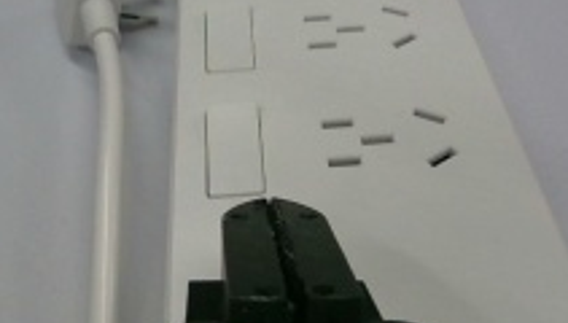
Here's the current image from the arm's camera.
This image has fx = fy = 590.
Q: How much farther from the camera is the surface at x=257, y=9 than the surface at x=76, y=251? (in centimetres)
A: 2.9cm
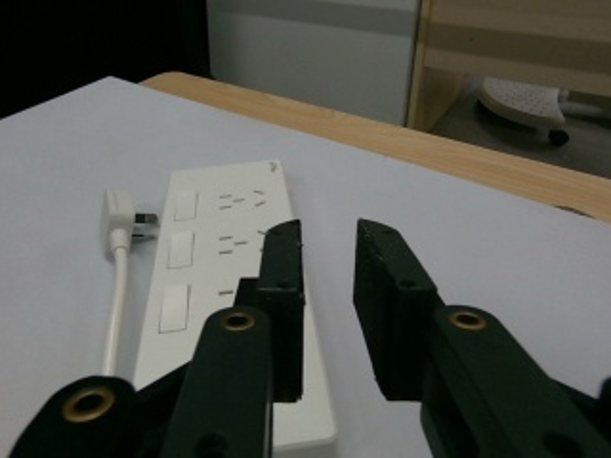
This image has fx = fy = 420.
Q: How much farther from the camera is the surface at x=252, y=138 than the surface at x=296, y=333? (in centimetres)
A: 31.8cm
